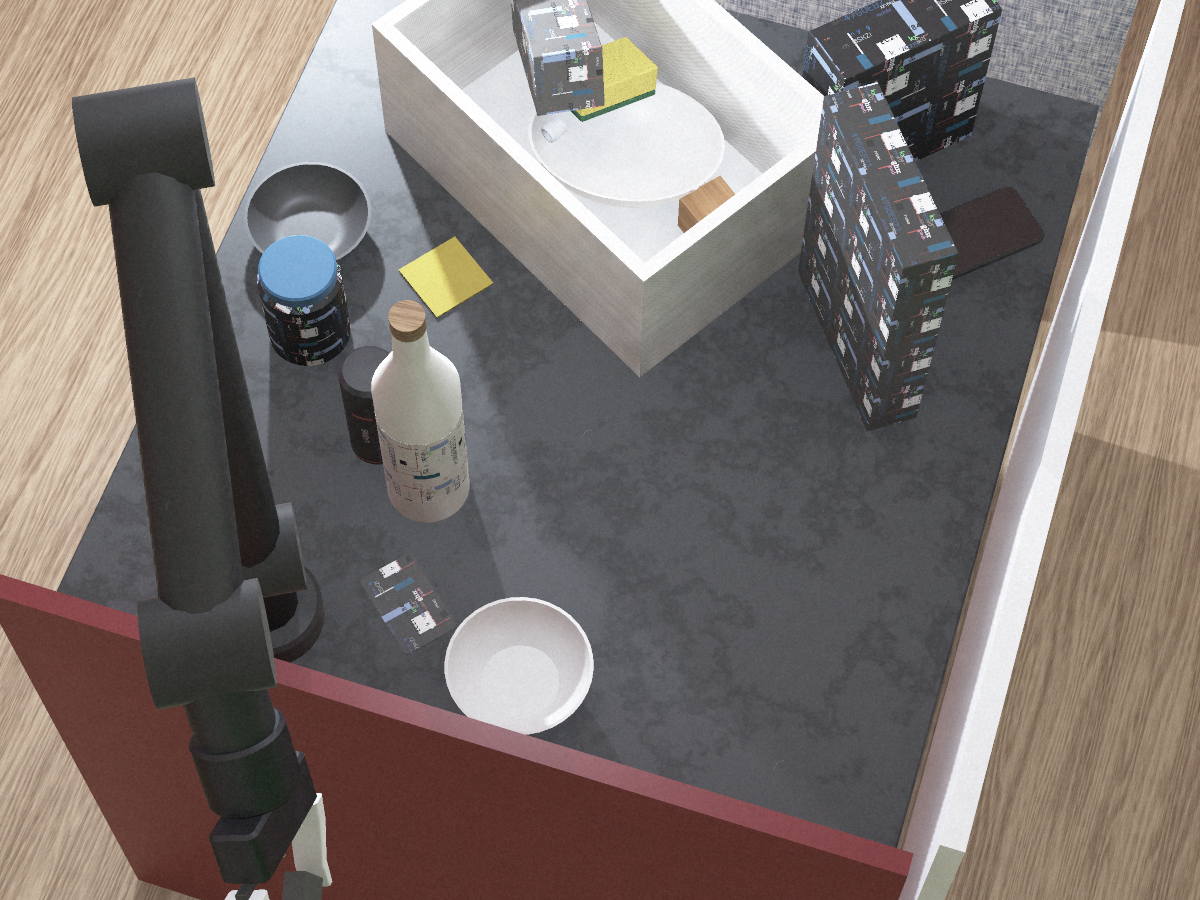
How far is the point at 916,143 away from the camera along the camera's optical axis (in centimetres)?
231.9

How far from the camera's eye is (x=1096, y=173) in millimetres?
3137

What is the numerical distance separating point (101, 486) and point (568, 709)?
41.80 inches

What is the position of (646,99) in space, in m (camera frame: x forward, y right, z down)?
(2.359, 0.046, -0.350)

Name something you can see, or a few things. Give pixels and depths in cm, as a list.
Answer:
- box (911, 63): 218.5 cm

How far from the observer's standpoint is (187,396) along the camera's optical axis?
156.8 centimetres

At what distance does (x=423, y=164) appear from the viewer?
2.337 m

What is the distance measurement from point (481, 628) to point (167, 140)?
66.7 centimetres

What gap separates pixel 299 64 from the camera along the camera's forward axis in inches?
126.53

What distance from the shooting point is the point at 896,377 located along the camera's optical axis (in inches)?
83.71

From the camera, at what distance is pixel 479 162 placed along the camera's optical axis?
2215 millimetres

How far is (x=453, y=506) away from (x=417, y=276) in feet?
0.848

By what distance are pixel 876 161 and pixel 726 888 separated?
2.093 feet

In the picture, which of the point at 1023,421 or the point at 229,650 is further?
the point at 1023,421

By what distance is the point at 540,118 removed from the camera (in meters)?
2.311

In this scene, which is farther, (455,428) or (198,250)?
(455,428)

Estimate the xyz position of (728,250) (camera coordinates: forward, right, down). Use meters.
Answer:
(2.168, 0.118, -0.183)

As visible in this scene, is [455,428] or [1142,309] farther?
[1142,309]
